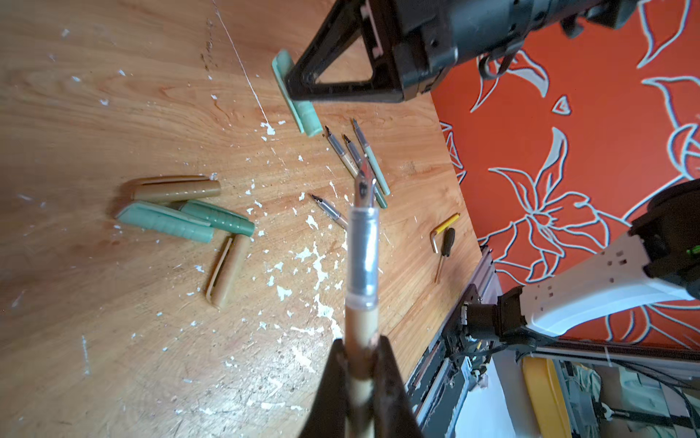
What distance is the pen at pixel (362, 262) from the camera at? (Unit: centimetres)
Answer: 7.7 centimetres
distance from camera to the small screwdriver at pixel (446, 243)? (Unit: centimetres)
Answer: 52.1 centimetres
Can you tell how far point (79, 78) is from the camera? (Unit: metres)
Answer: 0.170 metres
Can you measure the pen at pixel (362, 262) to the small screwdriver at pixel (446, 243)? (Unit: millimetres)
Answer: 486 millimetres
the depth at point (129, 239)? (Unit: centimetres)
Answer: 17.1 centimetres
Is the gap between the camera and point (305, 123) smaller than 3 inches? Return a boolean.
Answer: False
